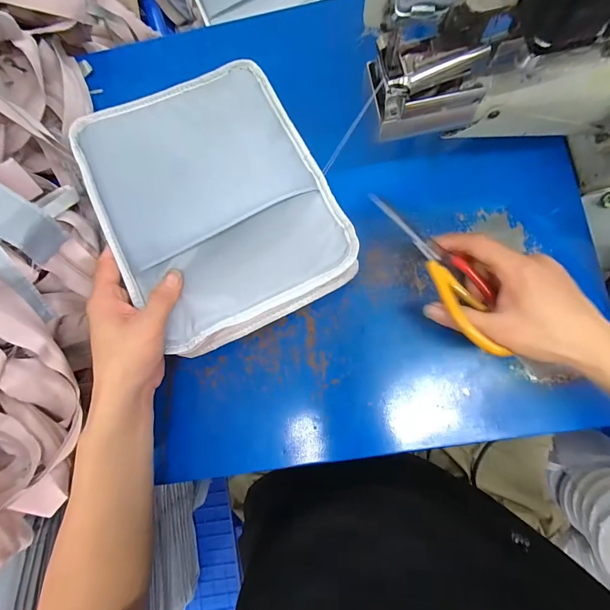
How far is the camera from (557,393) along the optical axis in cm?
37.1

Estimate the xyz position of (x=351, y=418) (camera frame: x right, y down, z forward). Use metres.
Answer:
(0.051, 0.123, 0.389)

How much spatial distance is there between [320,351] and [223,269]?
13.7cm

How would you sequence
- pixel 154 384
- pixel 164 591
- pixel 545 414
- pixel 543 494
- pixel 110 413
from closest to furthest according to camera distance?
pixel 110 413, pixel 154 384, pixel 545 414, pixel 543 494, pixel 164 591

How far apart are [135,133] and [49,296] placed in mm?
190

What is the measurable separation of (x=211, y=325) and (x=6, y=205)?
7.53 inches

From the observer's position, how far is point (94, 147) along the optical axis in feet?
1.228

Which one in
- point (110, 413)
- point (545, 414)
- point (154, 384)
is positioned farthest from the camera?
point (545, 414)

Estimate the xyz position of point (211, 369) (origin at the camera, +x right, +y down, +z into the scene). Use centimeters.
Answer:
(-10.4, 7.3, 40.0)

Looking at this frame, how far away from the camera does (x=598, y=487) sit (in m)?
0.816

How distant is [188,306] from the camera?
1.143ft

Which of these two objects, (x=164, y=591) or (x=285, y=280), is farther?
(x=164, y=591)

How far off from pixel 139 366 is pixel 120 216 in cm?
15.1

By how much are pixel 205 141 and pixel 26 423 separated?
324mm

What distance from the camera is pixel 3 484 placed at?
13.01 inches

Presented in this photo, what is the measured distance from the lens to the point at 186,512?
755 millimetres

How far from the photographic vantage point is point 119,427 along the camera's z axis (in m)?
0.306

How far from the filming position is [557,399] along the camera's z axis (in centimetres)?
37.2

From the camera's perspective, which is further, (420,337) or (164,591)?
(164,591)

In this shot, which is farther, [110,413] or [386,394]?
[386,394]

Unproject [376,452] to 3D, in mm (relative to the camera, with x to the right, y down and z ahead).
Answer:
(77, 158, 382)

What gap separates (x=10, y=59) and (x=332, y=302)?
0.454 meters

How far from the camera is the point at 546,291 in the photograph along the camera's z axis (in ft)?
0.984
